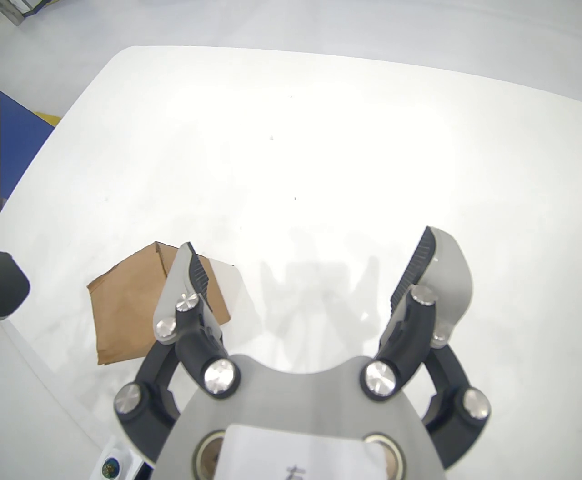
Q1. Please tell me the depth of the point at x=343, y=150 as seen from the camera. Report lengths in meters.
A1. That's 0.280m.

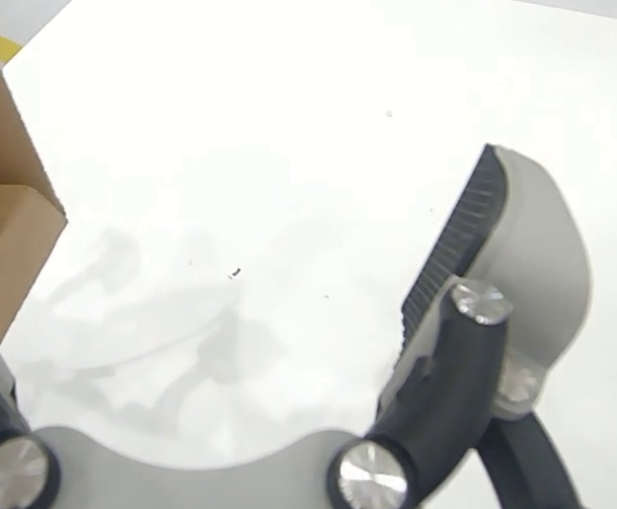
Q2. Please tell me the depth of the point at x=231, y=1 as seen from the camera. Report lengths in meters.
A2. That's 0.572m.

